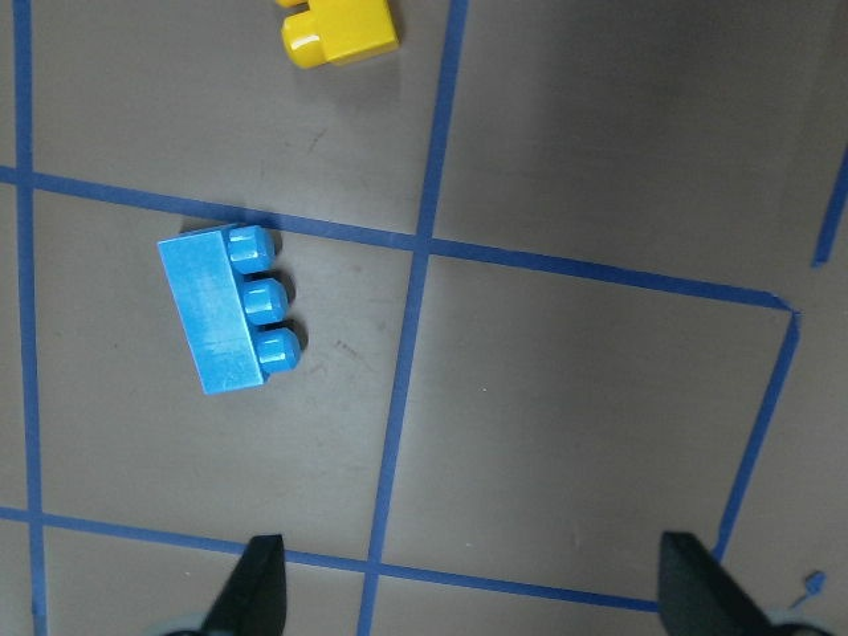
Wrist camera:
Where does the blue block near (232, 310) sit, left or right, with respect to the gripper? left
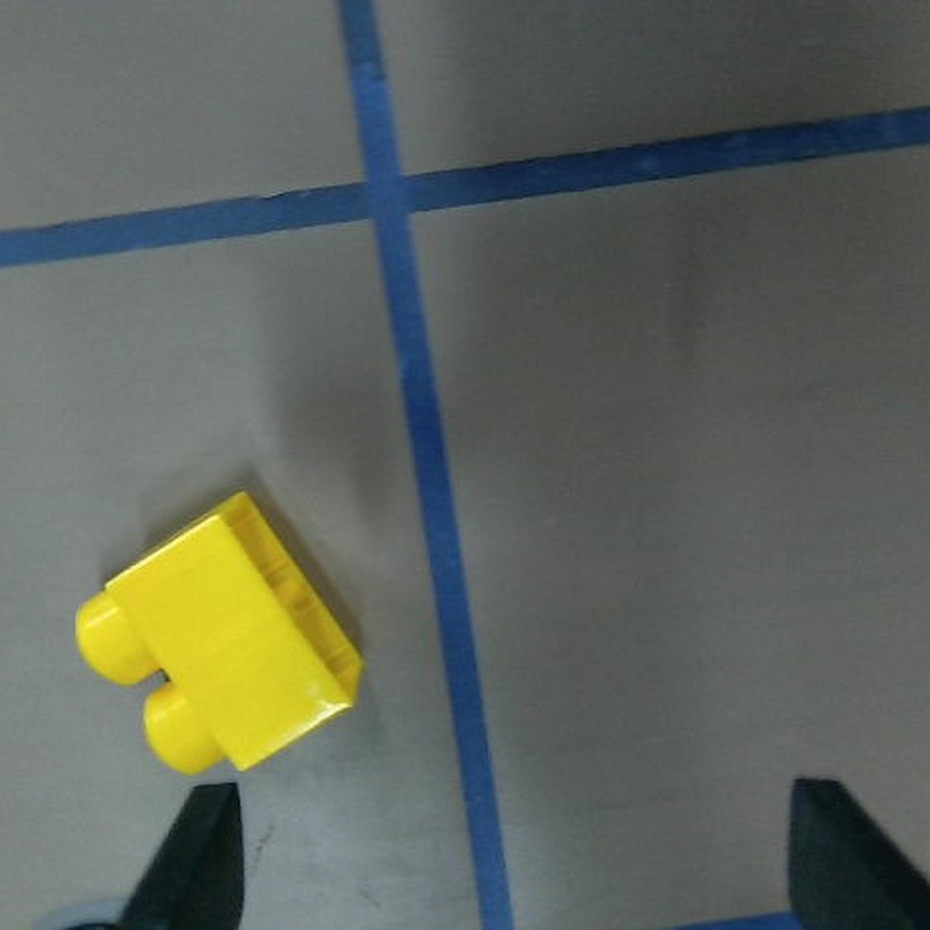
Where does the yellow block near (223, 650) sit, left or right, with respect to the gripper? left
